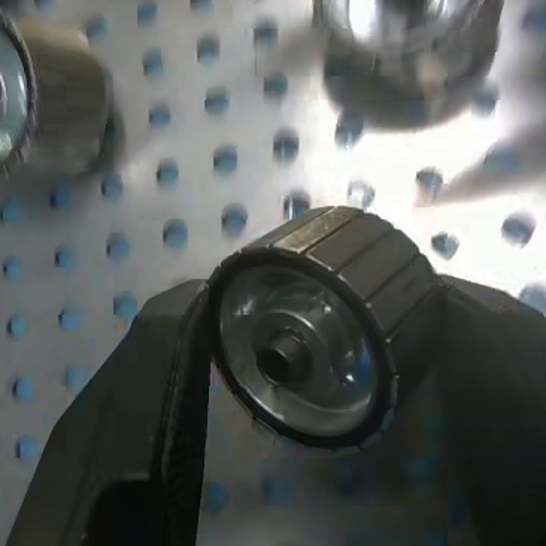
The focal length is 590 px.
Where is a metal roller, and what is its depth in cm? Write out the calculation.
Pixel: (26, 82)
Endpoints: (26, 167), (31, 21)
Span in pixels = sqrt((31 - 26)^2 + (167 - 21)^2) = 146 px
True span ≈ 3.6 cm
Depth = focal length * true span / span in pixels = 590 * 3.6 / 146 = 14.5 cm
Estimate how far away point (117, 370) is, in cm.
7.6
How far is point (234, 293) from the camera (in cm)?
9.8
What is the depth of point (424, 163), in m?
0.134
